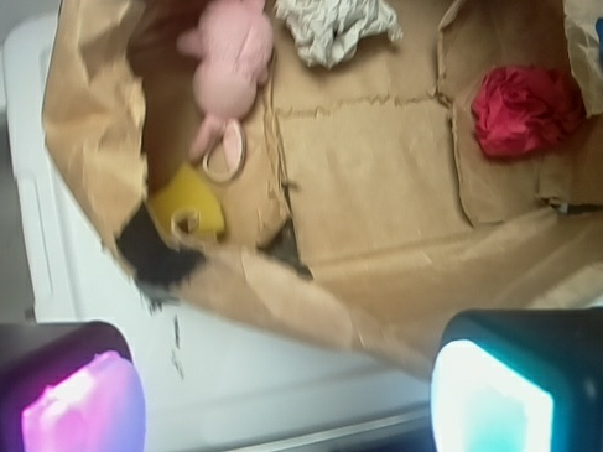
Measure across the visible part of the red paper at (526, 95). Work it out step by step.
True size: about 4.9 cm
Edges: (522, 66), (534, 151)
Size in pixels = sqrt((534 - 522)^2 + (151 - 66)^2) = 86 px
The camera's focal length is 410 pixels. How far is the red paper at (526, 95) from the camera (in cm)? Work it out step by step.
Distance from the camera = focal length * true size / size in pixels = 410 * 4.9 / 86 = 23.4 cm
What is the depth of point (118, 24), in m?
0.16
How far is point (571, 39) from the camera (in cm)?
16.1
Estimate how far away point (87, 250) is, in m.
0.25
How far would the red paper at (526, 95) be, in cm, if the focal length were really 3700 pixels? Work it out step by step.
Distance from the camera = focal length * true size / size in pixels = 3700 * 4.9 / 86 = 210.8 cm
